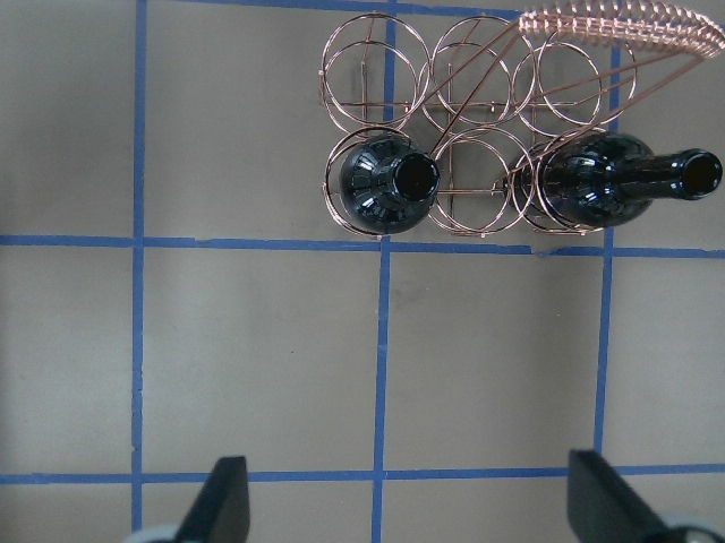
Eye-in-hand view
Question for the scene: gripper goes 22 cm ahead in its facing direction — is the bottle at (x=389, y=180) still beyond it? No
